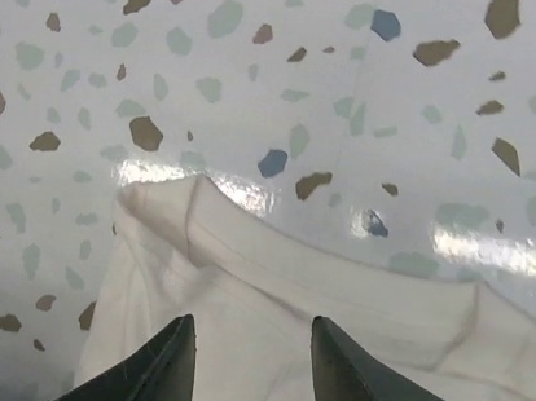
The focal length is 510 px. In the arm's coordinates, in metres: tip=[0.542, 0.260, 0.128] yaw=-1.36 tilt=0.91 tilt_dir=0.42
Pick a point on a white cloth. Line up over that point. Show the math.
White cloth: pixel (192, 254)
Spot straight below the gripper: (309, 306)
Gap right in the picture ≈ -0.061 m
Gap up in the picture ≈ 0.025 m
Picture right, in the arm's axes = (cos(yaw), sin(yaw)) = (cos(-1.36), sin(-1.36)) = (0.209, -0.978)
Picture up, in the arm's axes = (-sin(yaw), cos(yaw)) = (0.978, 0.209)
Move = gap right × picture right + gap up × picture up = -0.061 × (0.209, -0.978) + 0.025 × (0.978, 0.209) = (0.012, 0.065) m
New position = tip + move = (0.542, 0.260) + (0.012, 0.065) = (0.554, 0.325) m
Distance to move = √(0.012² + 0.065²) = 0.066 m
Lined up already (within 0.02 m)? 0.066 ≥ 0.02, so no
